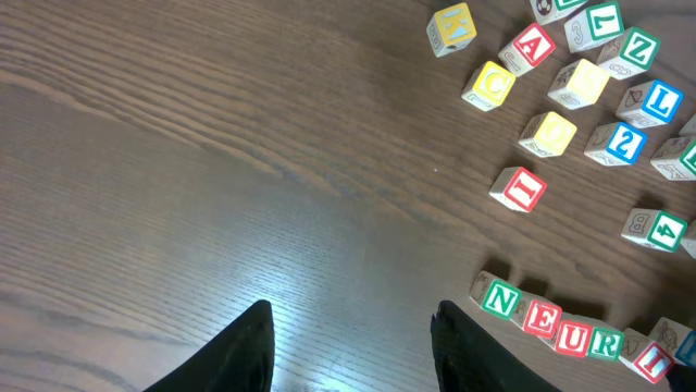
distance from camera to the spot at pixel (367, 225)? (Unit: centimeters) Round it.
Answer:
Close to 34cm.
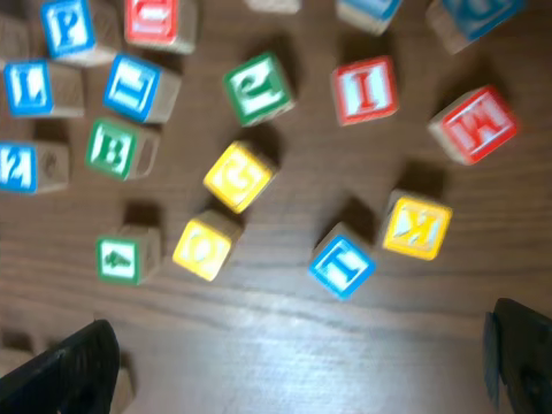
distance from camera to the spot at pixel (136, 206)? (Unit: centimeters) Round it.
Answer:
Close to 27cm.
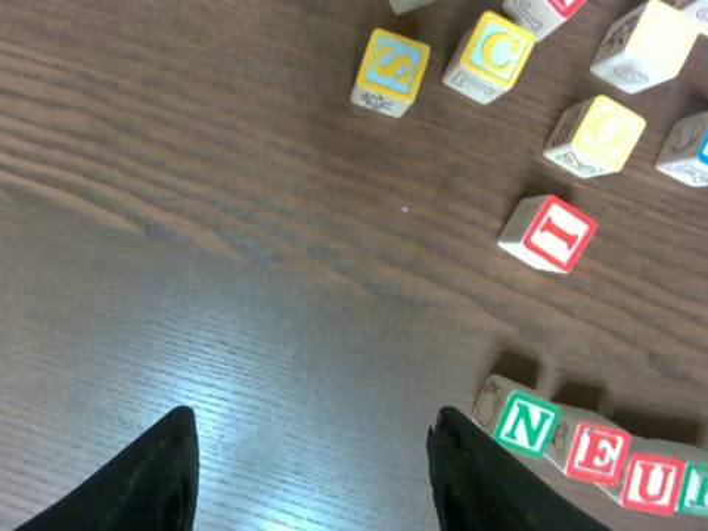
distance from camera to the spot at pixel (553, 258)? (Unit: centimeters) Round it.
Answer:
Close to 25cm.
